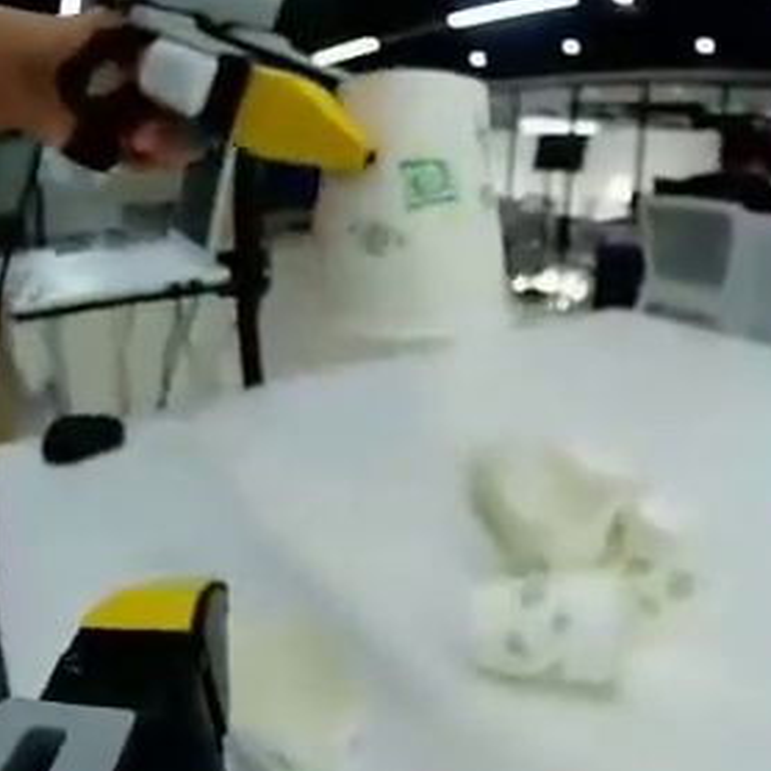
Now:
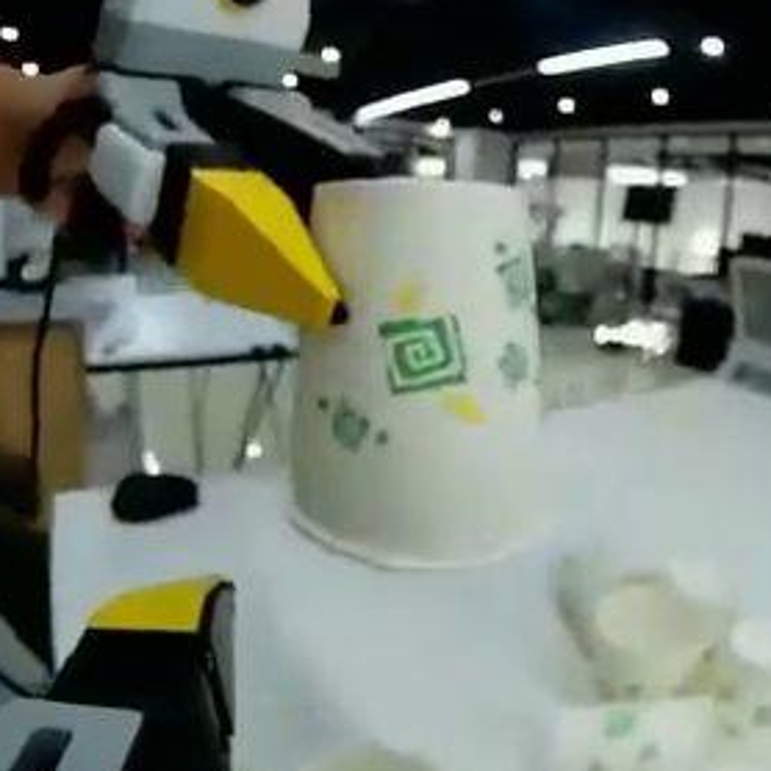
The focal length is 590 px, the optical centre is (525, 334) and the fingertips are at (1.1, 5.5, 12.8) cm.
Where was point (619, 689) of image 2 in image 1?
[531, 563]
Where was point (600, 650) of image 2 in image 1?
[512, 530]
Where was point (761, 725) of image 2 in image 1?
[676, 597]
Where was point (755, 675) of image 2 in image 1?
[665, 543]
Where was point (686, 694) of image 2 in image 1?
[597, 566]
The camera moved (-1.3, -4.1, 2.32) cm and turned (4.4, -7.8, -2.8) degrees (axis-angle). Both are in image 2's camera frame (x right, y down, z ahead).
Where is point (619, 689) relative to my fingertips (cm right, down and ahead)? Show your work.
Match in image 1: (531, 563)
Lens distortion: too large to triangulate
Depth ≈ 29.2 cm
Right of the camera ≈ 5.4 cm
Down from the camera ≈ 20.4 cm
Offset = (right, down, depth) − fingertips = (5.4, 20.4, 29.2) − (1.1, 5.5, 12.8) = (4.3, 14.9, 16.4) cm
Between the fingers? no
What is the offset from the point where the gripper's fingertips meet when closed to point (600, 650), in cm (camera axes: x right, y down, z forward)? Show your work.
Match in image 1: (512, 530)
Lens distortion: too large to triangulate
Depth ≈ 30.5 cm
Right of the camera ≈ 4.3 cm
Down from the camera ≈ 18.3 cm
Offset = (right, down, depth) − fingertips = (4.3, 18.3, 30.5) − (1.1, 5.5, 12.8) = (3.2, 12.8, 17.7) cm
Between the fingers? no
